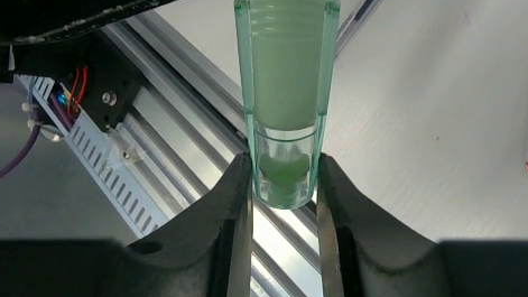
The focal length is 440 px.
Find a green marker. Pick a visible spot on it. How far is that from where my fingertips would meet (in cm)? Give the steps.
Where the fingertips would meet: pixel (286, 166), depth ≈ 14.9 cm
Green marker: pixel (285, 9), depth ≈ 10.7 cm
Ahead = object depth − fingertip depth = 10.7 − 14.9 = -4.2 cm
Right of the fingertips ≈ 0.0 cm
Down from the fingertips ≈ -4.4 cm
Straight-line distance = √(ahead² + right² + down²) = √((-4.2)² + 0.0² + (-4.4)²) = 6.1 cm
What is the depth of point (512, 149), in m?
0.25
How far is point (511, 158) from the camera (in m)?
0.25
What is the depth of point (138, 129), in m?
0.40
